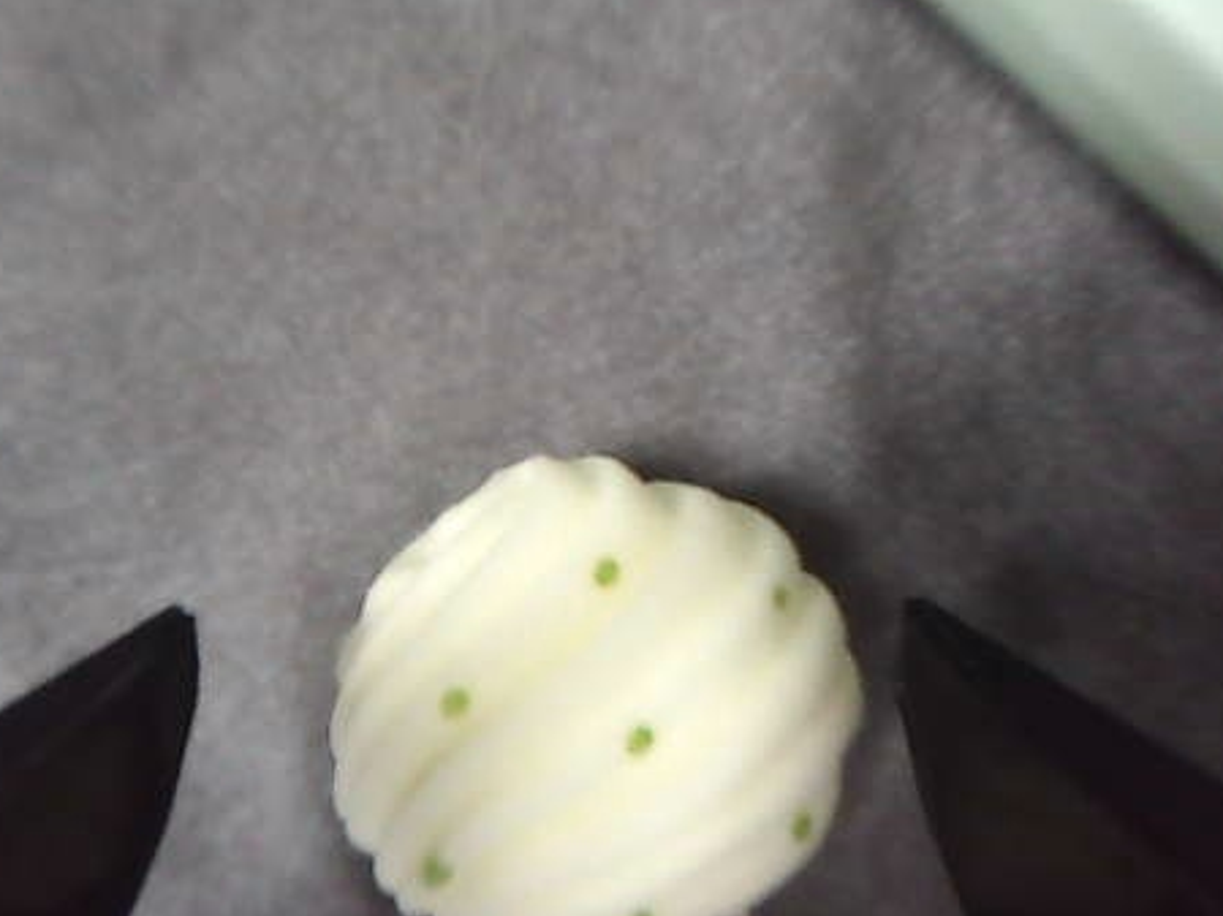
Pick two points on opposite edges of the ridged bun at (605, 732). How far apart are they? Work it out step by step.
Actual size ≈ 5.2 cm
Opposite edges: (352, 629), (830, 823)
Apparent size = √((830 − 352)² + (823 − 629)²) = 516 px
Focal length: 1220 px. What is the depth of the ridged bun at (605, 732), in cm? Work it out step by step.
Distance from the camera = focal length × actual size / apparent size = 1220 × 5.2 / 516 = 12.3 cm
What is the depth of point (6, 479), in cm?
16.0
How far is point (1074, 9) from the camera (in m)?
0.116
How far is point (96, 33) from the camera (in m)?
0.172
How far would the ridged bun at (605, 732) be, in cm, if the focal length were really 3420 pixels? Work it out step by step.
Distance from the camera = focal length × actual size / apparent size = 3420 × 5.2 / 516 = 34.5 cm
